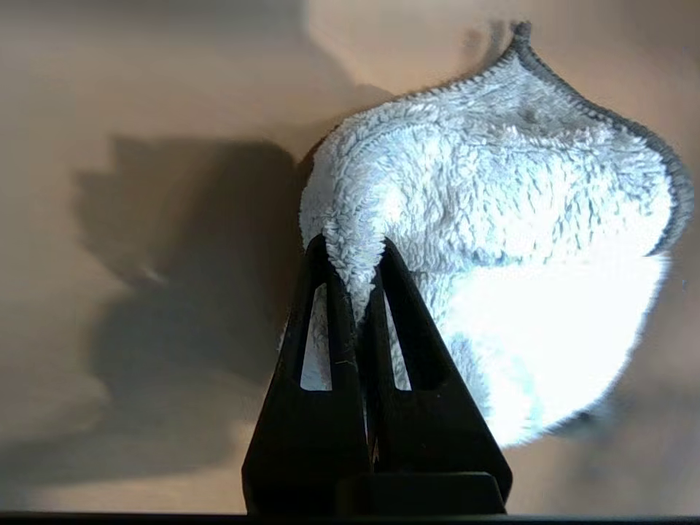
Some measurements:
- please estimate depth for the cloth located at [498, 218]
- 15.2cm.
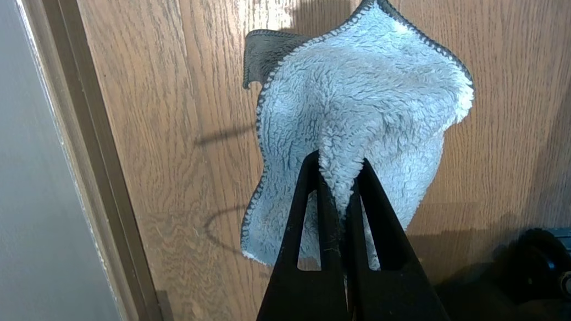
- please estimate depth for the spot at pixel [169, 109]
- 48.7cm.
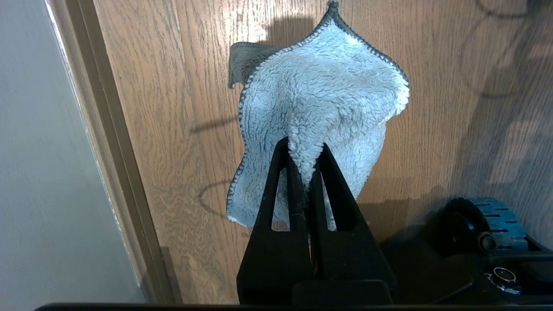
- please estimate depth for the spot at pixel [75, 23]
- 37.5cm.
